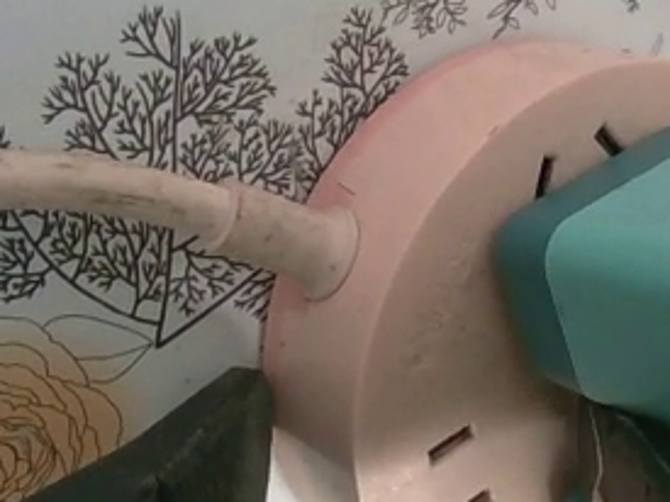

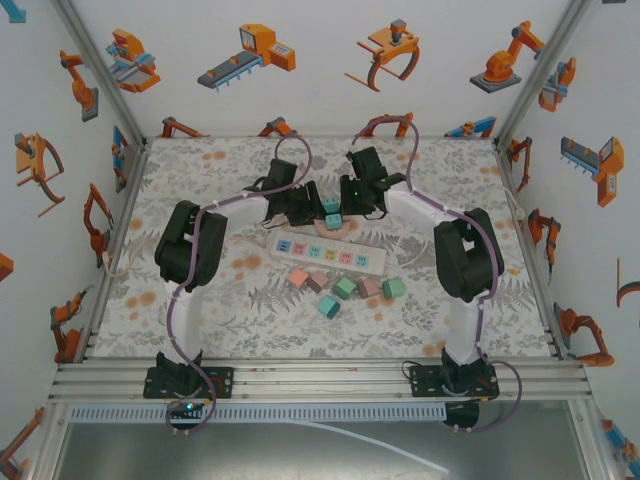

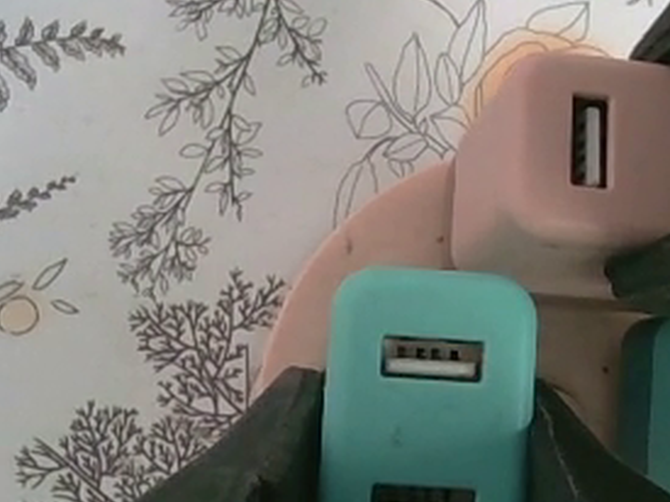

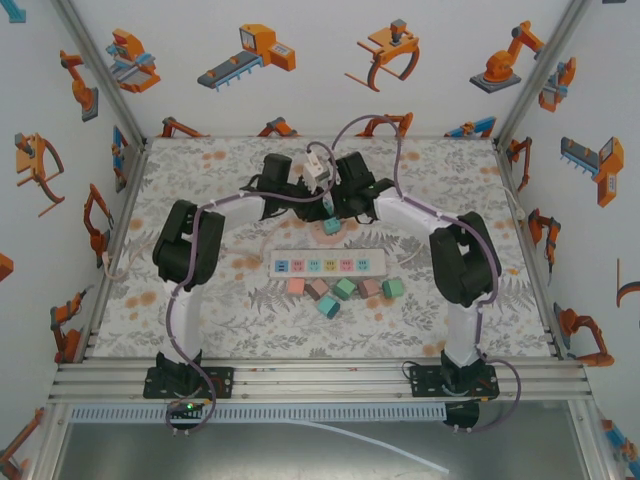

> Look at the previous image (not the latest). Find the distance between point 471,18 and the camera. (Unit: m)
0.206
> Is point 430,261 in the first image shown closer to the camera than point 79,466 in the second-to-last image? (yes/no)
Yes
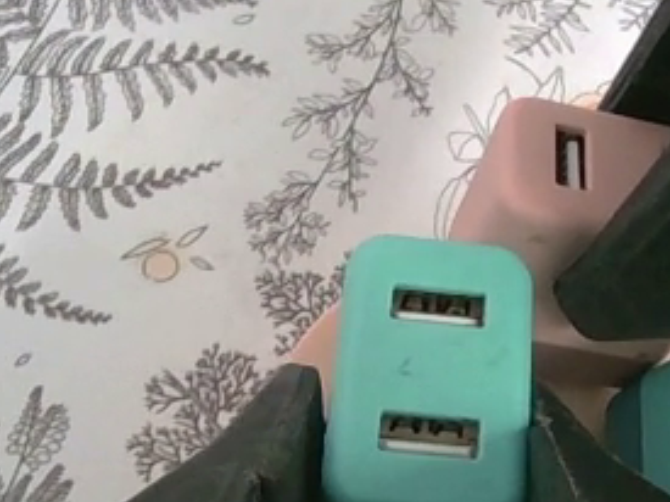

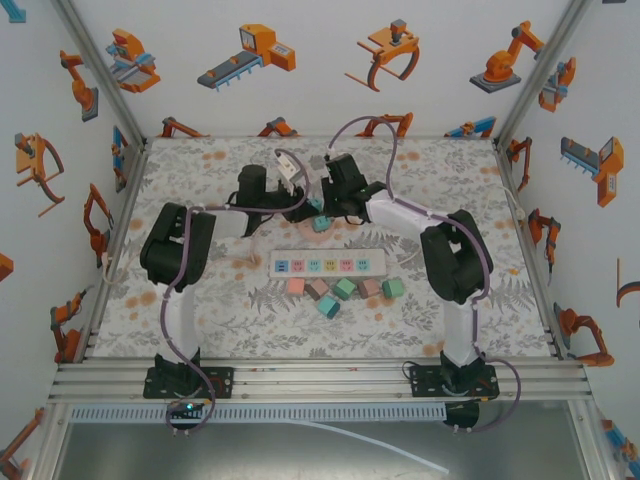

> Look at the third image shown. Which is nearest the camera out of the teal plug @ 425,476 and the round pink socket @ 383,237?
teal plug
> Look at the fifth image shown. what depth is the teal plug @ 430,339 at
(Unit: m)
0.123
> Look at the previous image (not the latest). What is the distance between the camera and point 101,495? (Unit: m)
0.188
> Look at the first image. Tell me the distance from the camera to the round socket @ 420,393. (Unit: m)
0.132
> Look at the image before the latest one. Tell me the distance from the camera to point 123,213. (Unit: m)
0.212
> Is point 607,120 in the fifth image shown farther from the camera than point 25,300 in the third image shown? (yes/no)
No
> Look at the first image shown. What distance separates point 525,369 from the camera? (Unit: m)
0.140
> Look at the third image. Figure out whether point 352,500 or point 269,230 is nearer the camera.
point 352,500
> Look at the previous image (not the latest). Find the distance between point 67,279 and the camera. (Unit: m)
0.204
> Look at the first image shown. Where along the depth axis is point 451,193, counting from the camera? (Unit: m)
0.126
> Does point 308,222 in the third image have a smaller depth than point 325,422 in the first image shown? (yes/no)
No
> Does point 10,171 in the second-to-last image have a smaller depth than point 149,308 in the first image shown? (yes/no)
No
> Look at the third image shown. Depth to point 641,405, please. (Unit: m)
0.147
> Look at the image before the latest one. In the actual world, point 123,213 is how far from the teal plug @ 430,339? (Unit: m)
0.108
